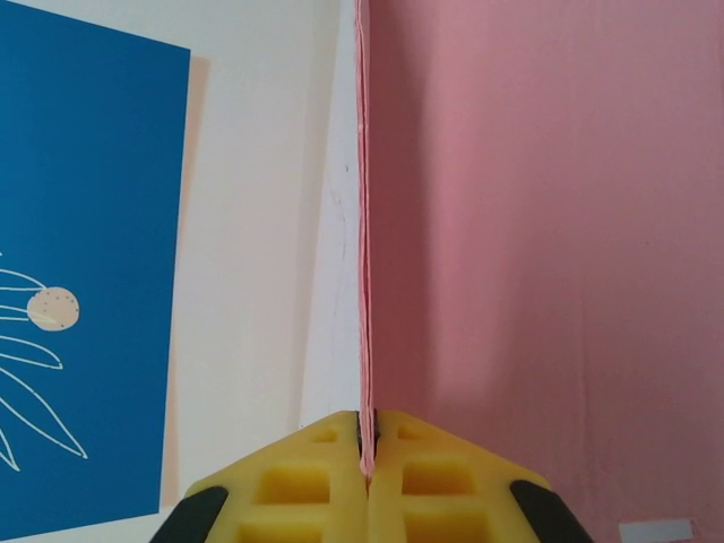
Input: Point (110,44) to point (240,348), how far, in centimetres? Number only.
Output: 28.0
Input: Taking 50 centimeters as the threshold, is point (76,44) beyond it from the camera?
Output: No.
Input: Estimate the distance from the camera to point (123,420). Use centimetres. Number only.
Output: 38.7
Input: Estimate depth: point (173,26). Use centimetres. Number only.
Output: 37.1
Input: Estimate the true distance between point (25,46) and point (173,26). Use centimetres. Number only.
Output: 10.9
Input: Is the gap between the camera and point (240,348) smaller than 100 centimeters?
Output: Yes.
Input: Does point (25,46) fall at a range of less than 20 centimeters from the camera?
Output: No.
Input: Say whether point (110,44) is located less than 20 centimeters from the camera that shot this.
Output: No.
